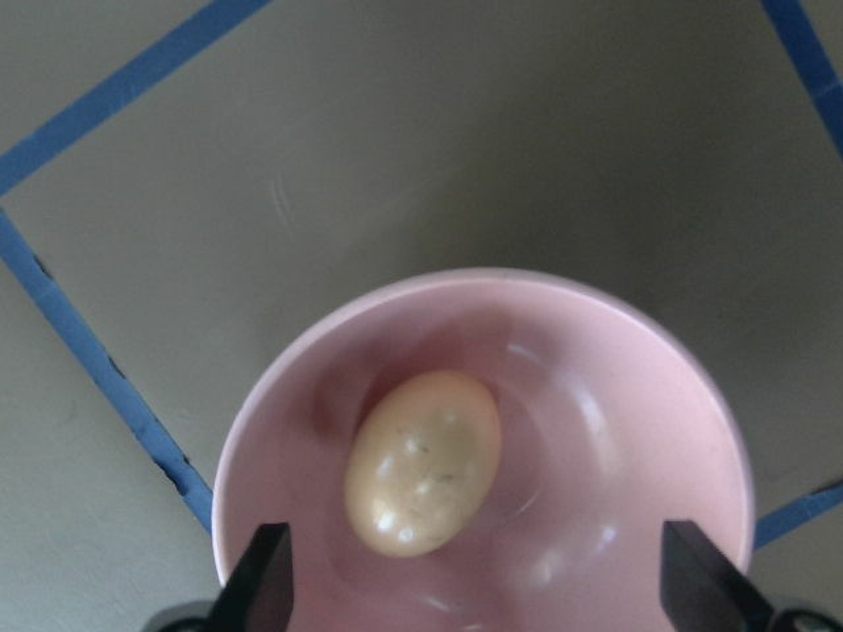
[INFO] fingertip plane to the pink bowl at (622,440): 2.7 cm
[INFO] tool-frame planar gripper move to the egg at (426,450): left: 1.2 cm, up: 1.7 cm
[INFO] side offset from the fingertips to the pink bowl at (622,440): right: 4.8 cm
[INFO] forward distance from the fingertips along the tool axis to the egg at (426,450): 1.9 cm
